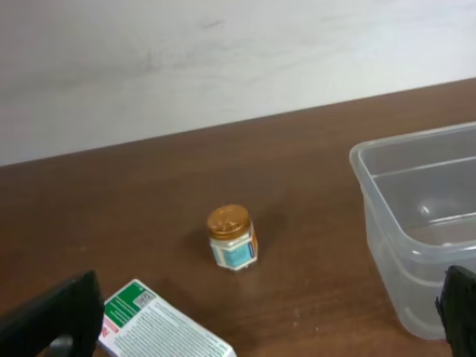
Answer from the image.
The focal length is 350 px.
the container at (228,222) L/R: left
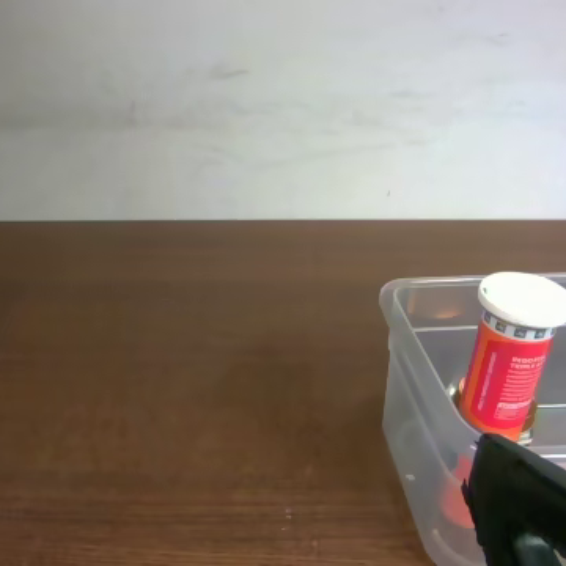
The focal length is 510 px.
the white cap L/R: right
